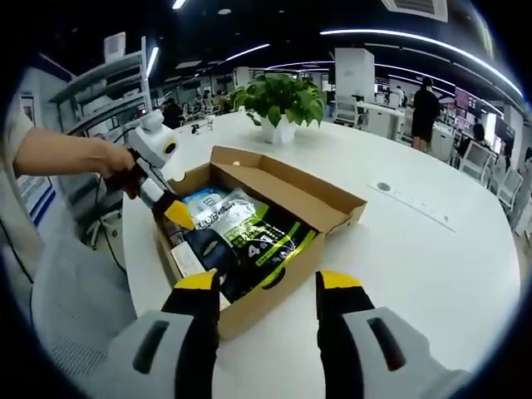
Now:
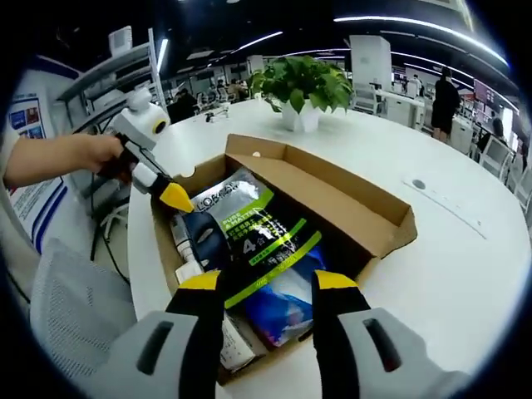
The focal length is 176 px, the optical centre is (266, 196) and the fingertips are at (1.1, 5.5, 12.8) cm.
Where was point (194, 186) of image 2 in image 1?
[185, 189]
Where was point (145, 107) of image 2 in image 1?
[158, 127]
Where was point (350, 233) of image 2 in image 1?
[308, 220]
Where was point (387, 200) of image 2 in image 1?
[342, 196]
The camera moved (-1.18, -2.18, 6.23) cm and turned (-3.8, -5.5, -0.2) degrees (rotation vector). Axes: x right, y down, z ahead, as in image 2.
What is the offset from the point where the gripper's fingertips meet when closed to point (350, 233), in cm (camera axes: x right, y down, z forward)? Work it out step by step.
Match in image 1: (308, 220)
Lens distortion: too large to triangulate
Depth by eye ~ 14.6 cm
Right of the camera ~ 7.7 cm
Down from the camera ~ 3.4 cm
Offset = (right, down, depth) - fingertips = (7.7, 3.4, 14.6) - (1.1, 5.5, 12.8) = (6.6, -2.1, 1.8) cm
Between the fingers? no
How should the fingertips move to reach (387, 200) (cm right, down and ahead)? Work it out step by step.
Match in image 1: (342, 196)
Lens distortion: too large to triangulate
Depth by eye ~ 23.2 cm
Right of the camera ~ 19.4 cm
Down from the camera ~ 0.7 cm
Offset = (right, down, depth) - fingertips = (19.4, 0.7, 23.2) - (1.1, 5.5, 12.8) = (18.3, -4.8, 10.4) cm
Between the fingers? no
